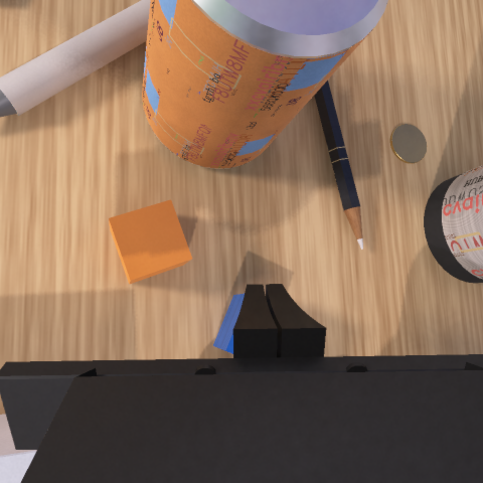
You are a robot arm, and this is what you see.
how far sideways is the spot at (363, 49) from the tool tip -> 7.0 centimeters right.
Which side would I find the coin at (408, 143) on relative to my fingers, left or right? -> Right.
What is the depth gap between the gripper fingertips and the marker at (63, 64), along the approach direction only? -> Approximately 8.0 centimeters.
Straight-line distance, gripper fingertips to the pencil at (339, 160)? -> Approximately 11.4 centimeters.
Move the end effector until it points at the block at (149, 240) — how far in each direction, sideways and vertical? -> 4.6 centimeters left and 0.6 centimeters up.
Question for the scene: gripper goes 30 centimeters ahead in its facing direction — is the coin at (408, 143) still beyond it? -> Nope.
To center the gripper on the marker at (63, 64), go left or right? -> Left.
